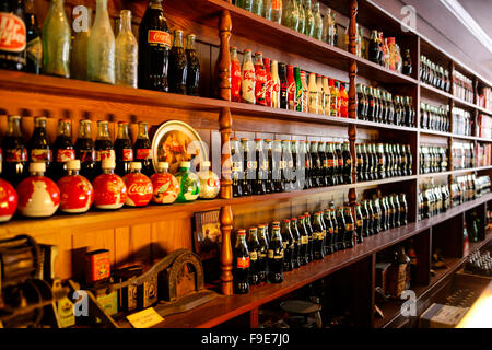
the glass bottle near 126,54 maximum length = 0.2 metres
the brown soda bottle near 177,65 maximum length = 0.2 metres
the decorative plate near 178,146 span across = 0.2 metres
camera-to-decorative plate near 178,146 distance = 1.9 metres
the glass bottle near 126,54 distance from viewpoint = 1.6 metres
